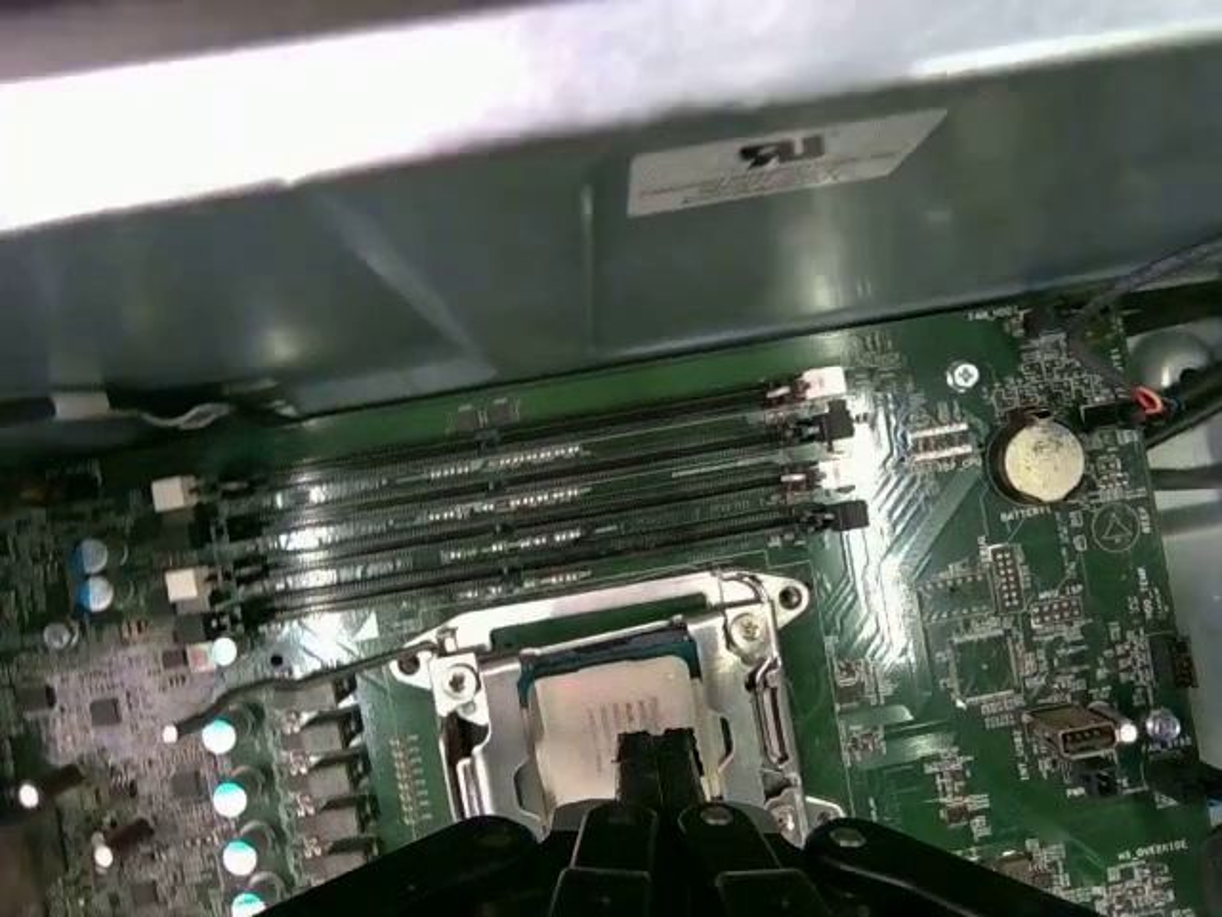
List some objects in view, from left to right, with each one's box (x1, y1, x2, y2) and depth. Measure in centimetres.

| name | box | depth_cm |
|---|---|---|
| green motherboard | [0, 304, 1209, 917] | 18.4 |
| cylindrical capacitor | [17, 764, 84, 810] | 17.2 |
| cylindrical capacitor | [42, 621, 78, 653] | 18.2 |
| cylindrical capacitor | [73, 537, 128, 577] | 17.6 |
| cylindrical capacitor | [78, 575, 116, 615] | 17.5 |
| cylindrical capacitor | [94, 818, 155, 871] | 17.3 |
| cylindrical capacitor | [200, 705, 254, 757] | 17.6 |
| cylindrical capacitor | [208, 636, 241, 669] | 17.6 |
| cylindrical capacitor | [212, 766, 263, 820] | 17.6 |
| cylindrical capacitor | [221, 821, 275, 879] | 17.7 |
| metal CPU socket bracket | [391, 571, 844, 842] | 18.0 |
| black cable | [1065, 237, 1222, 392] | 15.6 |
| cylindrical capacitor | [1088, 701, 1140, 745] | 17.7 |
| cylindrical capacitor | [1144, 707, 1182, 743] | 18.8 |

